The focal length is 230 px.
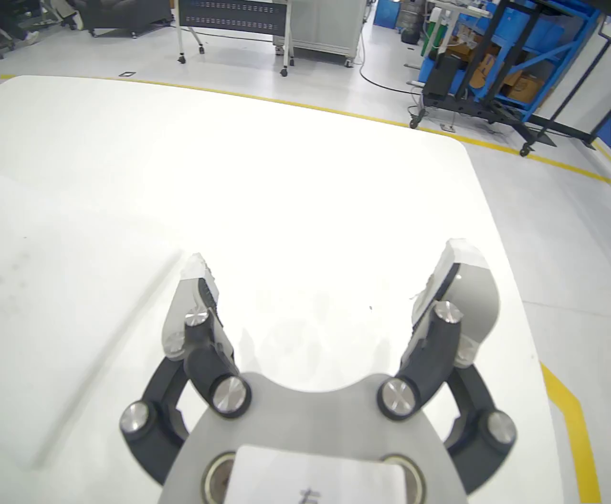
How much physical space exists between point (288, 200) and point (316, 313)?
0.146 metres

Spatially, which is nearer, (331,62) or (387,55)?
(331,62)

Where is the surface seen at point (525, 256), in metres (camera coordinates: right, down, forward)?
(1.147, 0.089, 1.154)

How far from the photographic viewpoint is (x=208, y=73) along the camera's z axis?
220.2cm

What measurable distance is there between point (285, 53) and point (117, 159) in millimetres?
2721

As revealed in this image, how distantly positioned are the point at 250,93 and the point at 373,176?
2.148 metres

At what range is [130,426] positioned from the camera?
0.200 ft

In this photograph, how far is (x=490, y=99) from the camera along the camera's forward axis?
1981 millimetres

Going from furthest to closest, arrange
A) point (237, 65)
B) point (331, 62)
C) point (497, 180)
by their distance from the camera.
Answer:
point (331, 62) > point (237, 65) > point (497, 180)

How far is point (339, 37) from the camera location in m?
2.453

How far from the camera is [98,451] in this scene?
142 mm

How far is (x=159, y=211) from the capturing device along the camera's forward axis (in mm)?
264

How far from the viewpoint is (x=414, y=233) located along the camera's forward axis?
27.9 centimetres

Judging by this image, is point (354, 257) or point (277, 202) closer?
point (354, 257)

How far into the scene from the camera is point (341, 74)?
2.444 meters

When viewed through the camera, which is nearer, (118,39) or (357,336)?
(357,336)

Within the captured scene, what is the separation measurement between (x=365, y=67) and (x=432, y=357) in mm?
3366

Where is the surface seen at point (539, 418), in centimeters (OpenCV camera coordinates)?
(20.1, 15.6, 17.6)

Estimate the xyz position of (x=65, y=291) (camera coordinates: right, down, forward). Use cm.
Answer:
(-23.1, 4.9, 20.1)

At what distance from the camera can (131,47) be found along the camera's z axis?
8.355 ft

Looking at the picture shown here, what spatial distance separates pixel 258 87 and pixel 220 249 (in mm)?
2369

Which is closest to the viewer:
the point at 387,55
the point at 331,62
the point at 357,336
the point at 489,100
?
the point at 357,336

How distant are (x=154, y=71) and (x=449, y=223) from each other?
3.047 m
